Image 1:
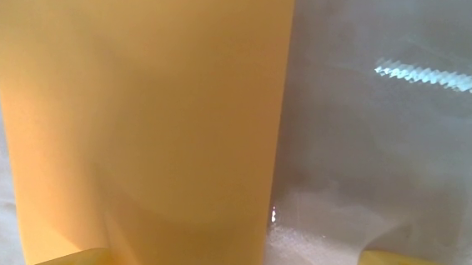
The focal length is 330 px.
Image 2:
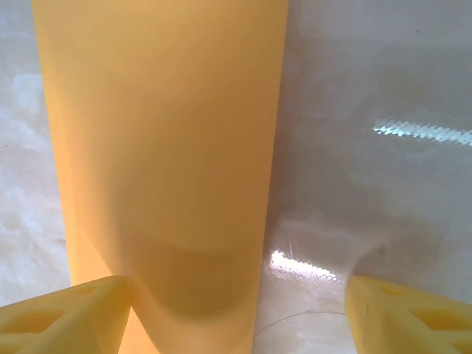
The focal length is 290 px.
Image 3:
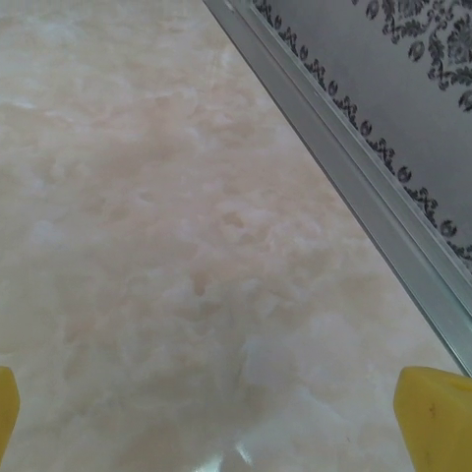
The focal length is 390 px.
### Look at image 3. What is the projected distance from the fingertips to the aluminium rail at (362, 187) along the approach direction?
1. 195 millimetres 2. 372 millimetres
1

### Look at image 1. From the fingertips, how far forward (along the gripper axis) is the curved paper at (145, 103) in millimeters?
12 millimetres

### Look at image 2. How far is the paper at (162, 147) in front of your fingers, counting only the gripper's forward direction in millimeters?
17 millimetres

